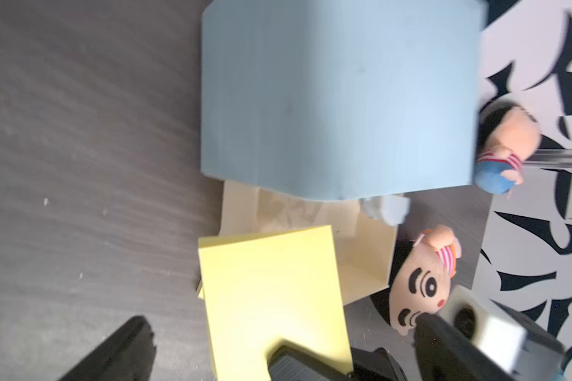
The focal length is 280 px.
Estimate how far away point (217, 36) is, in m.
0.220
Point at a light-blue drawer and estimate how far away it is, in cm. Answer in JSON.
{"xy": [339, 83], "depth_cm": 12.8}
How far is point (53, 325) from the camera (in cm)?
20.5
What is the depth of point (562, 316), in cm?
59.3
